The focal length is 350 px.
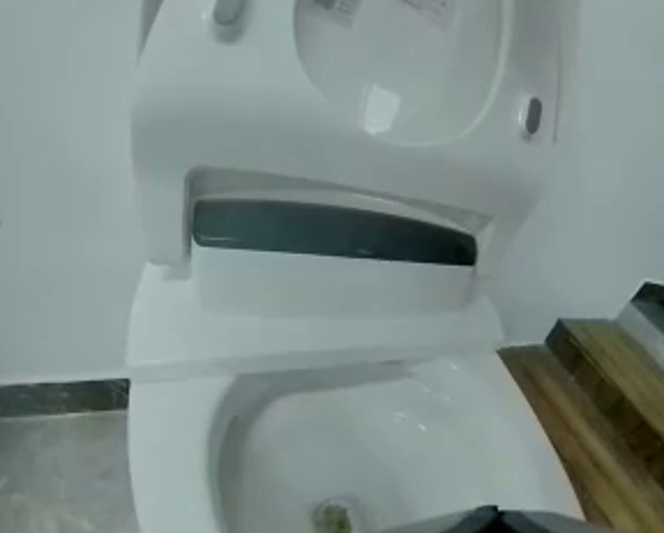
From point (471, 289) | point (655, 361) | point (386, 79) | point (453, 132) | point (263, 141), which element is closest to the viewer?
point (263, 141)

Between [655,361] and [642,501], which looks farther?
[655,361]

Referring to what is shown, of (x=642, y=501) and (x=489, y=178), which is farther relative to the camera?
(x=642, y=501)

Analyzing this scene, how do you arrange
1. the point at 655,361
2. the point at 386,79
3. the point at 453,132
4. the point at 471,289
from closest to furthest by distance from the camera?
the point at 453,132 < the point at 386,79 < the point at 471,289 < the point at 655,361

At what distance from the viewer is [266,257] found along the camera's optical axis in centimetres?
33.5

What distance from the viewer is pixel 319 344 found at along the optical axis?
0.35 meters

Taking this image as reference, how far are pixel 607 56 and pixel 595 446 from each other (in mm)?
920

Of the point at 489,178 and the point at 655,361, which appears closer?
the point at 489,178

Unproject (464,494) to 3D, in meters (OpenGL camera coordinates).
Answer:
(0.142, -0.279, -0.346)

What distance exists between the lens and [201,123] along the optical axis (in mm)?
279

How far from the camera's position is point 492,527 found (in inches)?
2.94

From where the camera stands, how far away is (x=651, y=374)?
745mm

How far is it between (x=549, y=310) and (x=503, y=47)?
0.82 metres

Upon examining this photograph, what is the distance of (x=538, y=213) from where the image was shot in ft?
2.26

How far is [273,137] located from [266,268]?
11.2 centimetres

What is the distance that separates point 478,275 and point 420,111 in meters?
0.21

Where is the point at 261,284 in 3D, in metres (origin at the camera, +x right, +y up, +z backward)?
(-0.064, -0.016, -0.340)

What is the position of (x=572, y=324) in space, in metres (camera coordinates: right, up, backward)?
(0.752, -0.165, -0.915)

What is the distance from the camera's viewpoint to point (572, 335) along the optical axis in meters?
0.87

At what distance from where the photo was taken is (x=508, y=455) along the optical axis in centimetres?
29.7

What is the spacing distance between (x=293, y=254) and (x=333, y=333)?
0.279ft

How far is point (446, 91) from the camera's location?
0.36 meters

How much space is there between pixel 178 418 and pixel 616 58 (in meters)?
0.88
